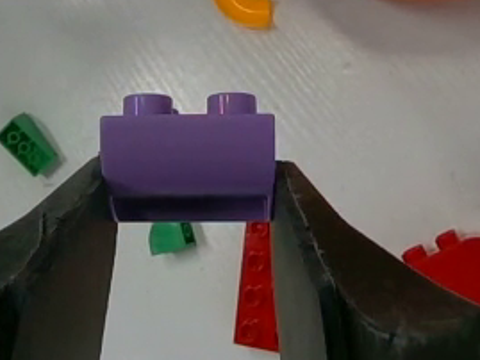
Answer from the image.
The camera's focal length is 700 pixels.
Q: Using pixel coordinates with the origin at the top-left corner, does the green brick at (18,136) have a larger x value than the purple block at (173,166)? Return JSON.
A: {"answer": "no"}
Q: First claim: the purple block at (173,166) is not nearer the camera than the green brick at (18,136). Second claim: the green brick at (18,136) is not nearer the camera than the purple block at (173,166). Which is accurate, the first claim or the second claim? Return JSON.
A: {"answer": "the second claim"}
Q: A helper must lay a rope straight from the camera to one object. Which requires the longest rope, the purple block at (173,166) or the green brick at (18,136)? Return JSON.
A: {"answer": "the green brick"}
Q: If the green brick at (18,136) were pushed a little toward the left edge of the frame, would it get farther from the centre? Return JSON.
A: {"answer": "yes"}
